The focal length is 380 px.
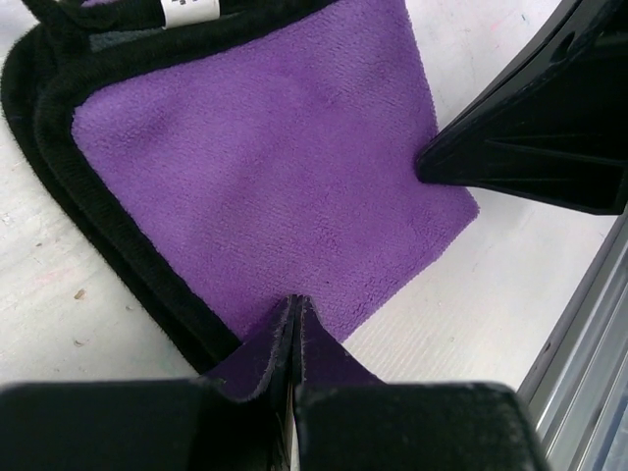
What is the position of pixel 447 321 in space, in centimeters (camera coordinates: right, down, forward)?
(6.6, 4.3, 19.7)

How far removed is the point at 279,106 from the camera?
6.05 inches

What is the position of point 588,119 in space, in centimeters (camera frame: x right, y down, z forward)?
(9.3, -4.1, 13.1)

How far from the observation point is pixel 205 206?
137mm

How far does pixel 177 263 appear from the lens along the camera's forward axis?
13.2cm

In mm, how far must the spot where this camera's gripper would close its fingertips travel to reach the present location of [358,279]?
29

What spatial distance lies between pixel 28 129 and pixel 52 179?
17mm

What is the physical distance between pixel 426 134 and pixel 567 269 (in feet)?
0.49

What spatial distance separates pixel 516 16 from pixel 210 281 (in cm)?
26.5

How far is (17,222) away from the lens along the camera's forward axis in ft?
0.39

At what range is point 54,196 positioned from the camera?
0.397ft

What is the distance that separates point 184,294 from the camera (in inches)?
5.20

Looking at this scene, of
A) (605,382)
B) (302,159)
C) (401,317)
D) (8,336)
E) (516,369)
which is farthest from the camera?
(605,382)

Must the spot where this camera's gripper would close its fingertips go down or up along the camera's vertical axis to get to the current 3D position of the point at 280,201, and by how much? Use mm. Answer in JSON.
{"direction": "up", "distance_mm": 39}

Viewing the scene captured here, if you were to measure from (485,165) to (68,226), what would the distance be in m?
0.16

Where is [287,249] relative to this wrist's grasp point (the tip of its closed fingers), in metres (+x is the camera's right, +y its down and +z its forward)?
(-0.005, -0.020, 0.003)

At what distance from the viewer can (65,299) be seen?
0.403 ft

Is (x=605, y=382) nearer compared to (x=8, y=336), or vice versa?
(x=8, y=336)

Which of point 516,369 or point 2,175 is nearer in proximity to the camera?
point 2,175

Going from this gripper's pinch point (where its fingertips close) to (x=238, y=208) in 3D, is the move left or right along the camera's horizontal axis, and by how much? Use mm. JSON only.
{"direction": "left", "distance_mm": 22}

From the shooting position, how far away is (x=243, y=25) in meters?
0.14

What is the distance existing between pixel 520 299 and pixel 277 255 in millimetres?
159

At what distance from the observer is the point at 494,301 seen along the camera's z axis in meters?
0.21

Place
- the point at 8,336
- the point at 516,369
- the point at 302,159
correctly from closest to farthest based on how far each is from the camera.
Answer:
the point at 8,336, the point at 302,159, the point at 516,369

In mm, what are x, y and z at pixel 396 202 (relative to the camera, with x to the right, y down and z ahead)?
(35, -17, 177)

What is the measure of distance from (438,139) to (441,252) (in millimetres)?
54

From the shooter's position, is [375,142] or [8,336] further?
[375,142]
